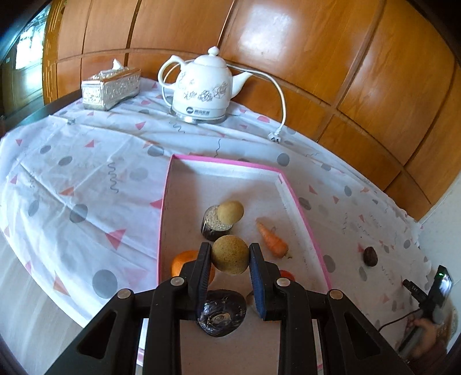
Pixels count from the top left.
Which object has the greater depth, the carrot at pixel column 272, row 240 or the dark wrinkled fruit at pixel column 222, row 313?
carrot

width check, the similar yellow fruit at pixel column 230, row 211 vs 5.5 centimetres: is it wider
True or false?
False

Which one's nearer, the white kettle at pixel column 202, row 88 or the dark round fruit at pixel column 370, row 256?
dark round fruit

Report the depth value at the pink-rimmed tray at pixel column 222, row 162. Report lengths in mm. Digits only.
269

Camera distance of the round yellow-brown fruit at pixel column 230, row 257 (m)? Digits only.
0.105

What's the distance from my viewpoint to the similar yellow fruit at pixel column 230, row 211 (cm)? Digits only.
17.8

